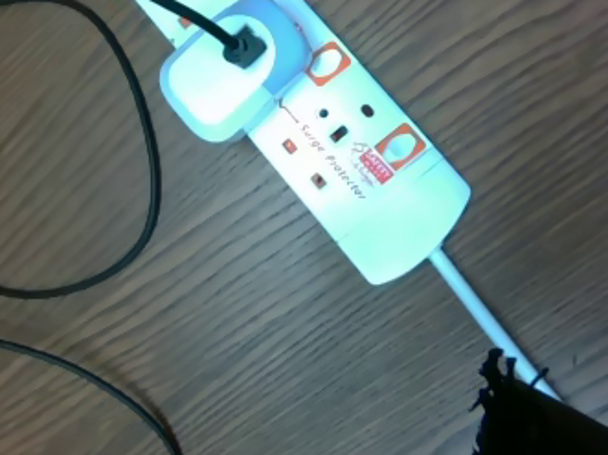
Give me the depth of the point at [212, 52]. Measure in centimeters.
Approx. 26.6 cm.
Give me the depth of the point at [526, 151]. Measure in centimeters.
Approx. 31.1 cm.
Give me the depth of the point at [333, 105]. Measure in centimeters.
Approx. 29.4 cm.
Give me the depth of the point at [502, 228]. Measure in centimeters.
Approx. 31.6 cm.
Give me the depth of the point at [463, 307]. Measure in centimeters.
Approx. 32.2 cm.
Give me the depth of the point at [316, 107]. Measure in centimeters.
Approx. 29.5 cm.
